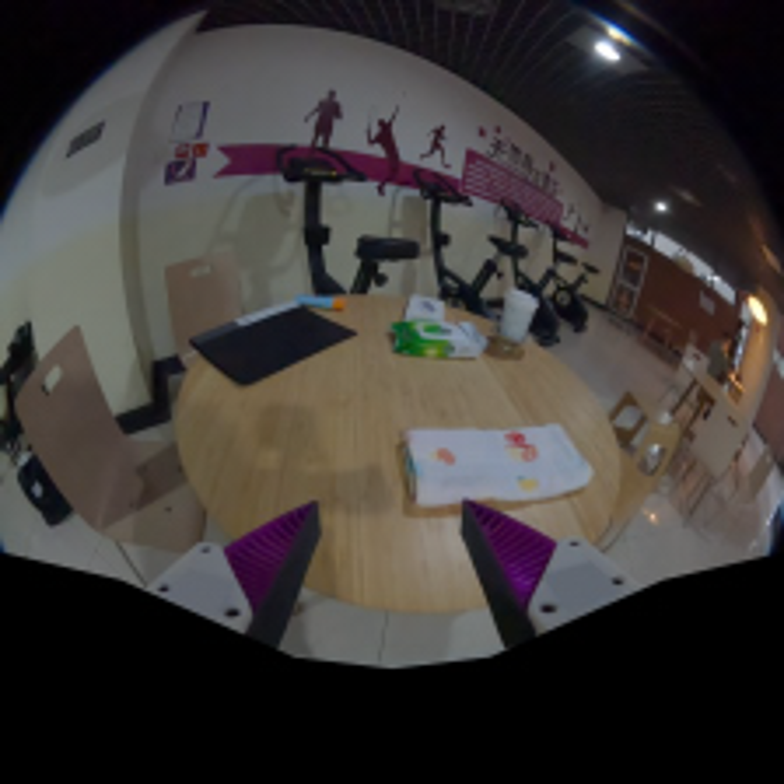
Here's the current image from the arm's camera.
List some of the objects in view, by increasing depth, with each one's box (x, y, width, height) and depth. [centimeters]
1. folded white towel: [406, 424, 186, 84]; 40.5 cm
2. black mouse pad: [189, 308, 168, 77]; 58.6 cm
3. green wipes package: [392, 322, 94, 35]; 66.6 cm
4. white cup: [500, 287, 39, 56]; 69.6 cm
5. wooden chair: [164, 252, 78, 116]; 115.0 cm
6. black exercise bike: [276, 144, 144, 150]; 131.2 cm
7. wooden chair: [609, 392, 42, 56]; 177.2 cm
8. black exercise bike: [413, 168, 87, 150]; 223.7 cm
9. black exercise bike: [490, 200, 70, 146]; 306.4 cm
10. black exercise bike: [550, 228, 48, 104]; 392.7 cm

